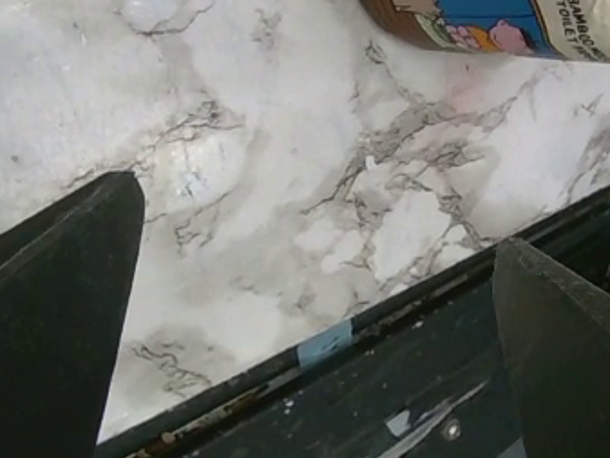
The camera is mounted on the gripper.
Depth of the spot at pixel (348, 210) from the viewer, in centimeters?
Around 33.3 cm
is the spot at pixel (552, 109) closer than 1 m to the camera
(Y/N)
Y
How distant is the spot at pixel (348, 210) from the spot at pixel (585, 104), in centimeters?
Around 20.7 cm
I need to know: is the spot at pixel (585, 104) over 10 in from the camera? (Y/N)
Y
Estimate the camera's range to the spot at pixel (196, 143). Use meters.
Around 0.274 m
